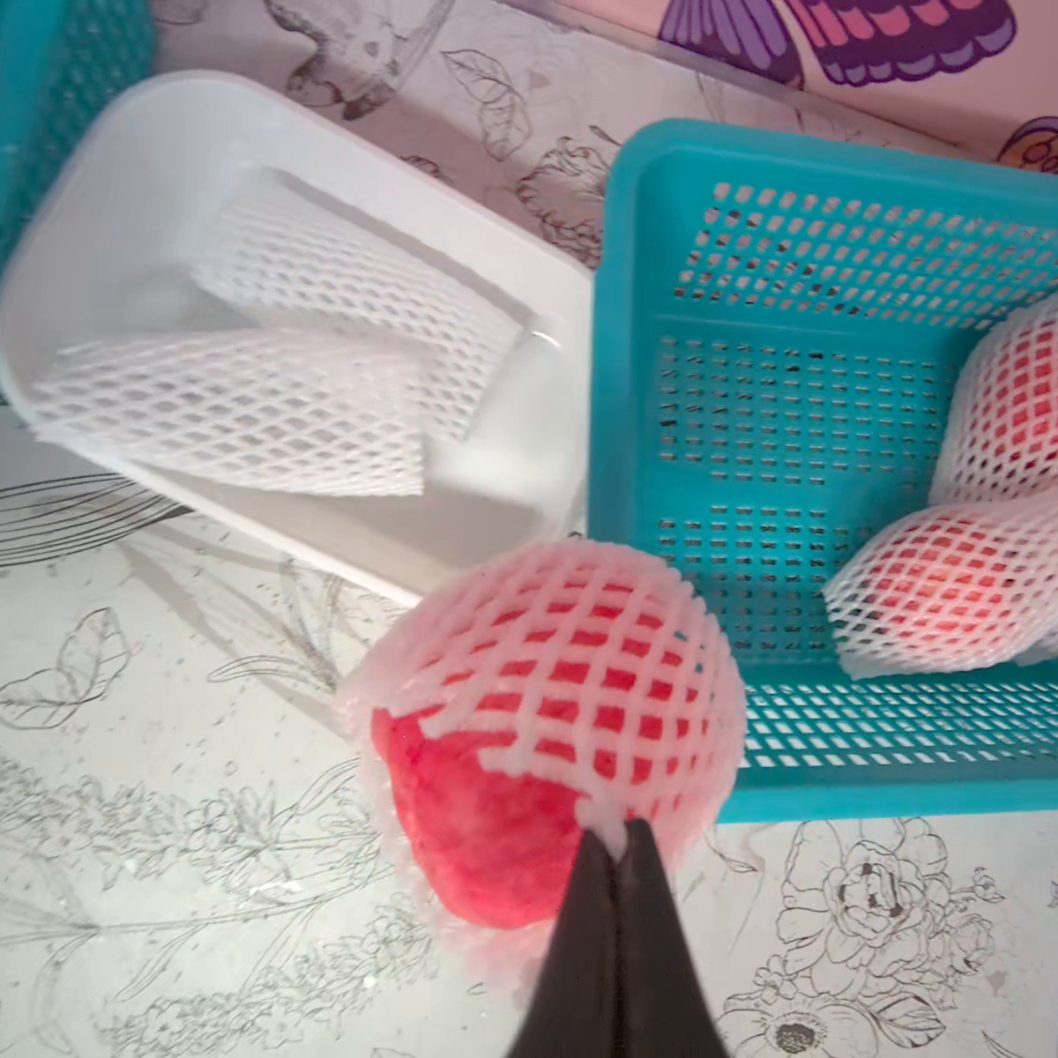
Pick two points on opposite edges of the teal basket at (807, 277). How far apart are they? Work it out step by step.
Real size: about 26.0 cm
Opposite edges: (945, 160), (970, 810)
Size in the image = sqrt((970 - 945)^2 + (810 - 160)^2) = 650 px
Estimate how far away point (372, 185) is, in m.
0.276
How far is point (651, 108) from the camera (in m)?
0.358
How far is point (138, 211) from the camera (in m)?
0.267
